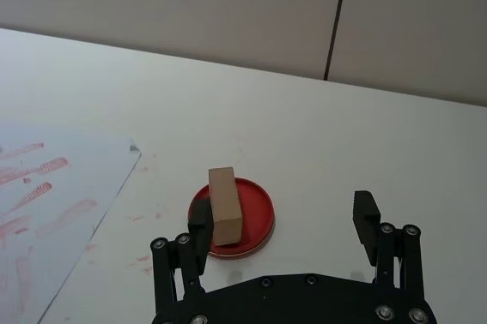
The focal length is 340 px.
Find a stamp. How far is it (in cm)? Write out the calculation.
Position in the image: (223, 203)
Opposite edges: (223, 168), (228, 244)
Apparent size = sqrt((228 - 223)^2 + (244 - 168)^2) = 76 px
Actual size: about 5.3 cm
Distance from the camera = focal length * actual size / apparent size = 340 * 5.3 / 76 = 23.7 cm
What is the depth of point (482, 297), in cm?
23.2
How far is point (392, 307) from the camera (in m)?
0.098
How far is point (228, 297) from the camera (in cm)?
10.5
